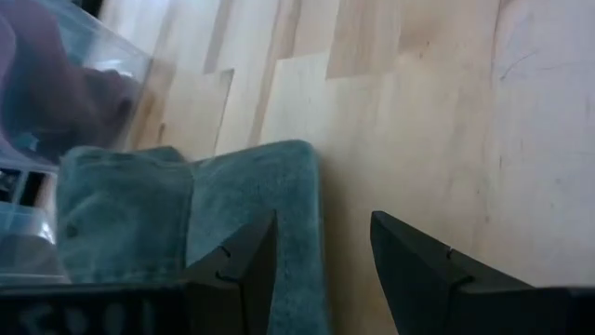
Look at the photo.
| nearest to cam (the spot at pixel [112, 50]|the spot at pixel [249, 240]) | the spot at pixel [249, 240] |
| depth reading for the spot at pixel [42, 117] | 24 cm |
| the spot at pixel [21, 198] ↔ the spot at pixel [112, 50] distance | 24 cm |
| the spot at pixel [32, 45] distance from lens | 23 cm |
